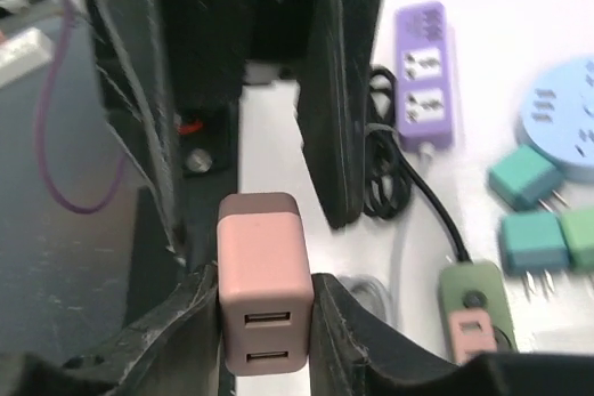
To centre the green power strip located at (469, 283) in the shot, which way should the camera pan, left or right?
right

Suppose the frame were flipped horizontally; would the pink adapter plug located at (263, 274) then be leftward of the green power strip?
no

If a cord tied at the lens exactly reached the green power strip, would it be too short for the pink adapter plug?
no

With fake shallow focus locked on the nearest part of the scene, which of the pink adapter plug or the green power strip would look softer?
the green power strip

